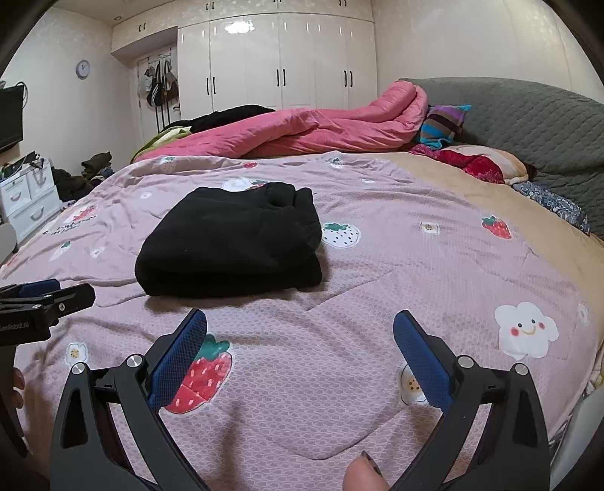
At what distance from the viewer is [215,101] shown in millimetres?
2129

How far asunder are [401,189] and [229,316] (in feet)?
1.31

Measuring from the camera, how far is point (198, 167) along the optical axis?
28.15 inches

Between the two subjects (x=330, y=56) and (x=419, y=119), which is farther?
(x=330, y=56)

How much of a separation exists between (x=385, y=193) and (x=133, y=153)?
3615mm

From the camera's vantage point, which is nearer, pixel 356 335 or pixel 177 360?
pixel 177 360

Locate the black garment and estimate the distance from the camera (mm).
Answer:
(230,242), 210 mm

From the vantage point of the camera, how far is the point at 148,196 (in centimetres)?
51.6

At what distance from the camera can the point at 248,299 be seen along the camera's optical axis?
21.3 centimetres

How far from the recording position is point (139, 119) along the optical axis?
239.2 centimetres

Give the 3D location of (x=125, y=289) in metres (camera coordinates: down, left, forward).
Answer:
(0.053, 0.222, 0.229)

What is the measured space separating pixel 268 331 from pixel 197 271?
3.49 inches

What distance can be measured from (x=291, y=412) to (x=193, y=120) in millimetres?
1425

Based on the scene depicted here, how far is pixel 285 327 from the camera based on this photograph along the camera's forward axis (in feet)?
0.58

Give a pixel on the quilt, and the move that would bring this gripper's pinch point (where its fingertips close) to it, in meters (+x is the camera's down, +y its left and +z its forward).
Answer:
(378,264), offset (-0.017, -0.086, 0.122)

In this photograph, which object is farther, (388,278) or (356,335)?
(388,278)

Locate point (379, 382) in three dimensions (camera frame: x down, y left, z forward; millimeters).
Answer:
(84, -50, 122)

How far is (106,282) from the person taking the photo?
0.24 m

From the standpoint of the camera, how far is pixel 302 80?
7.094ft
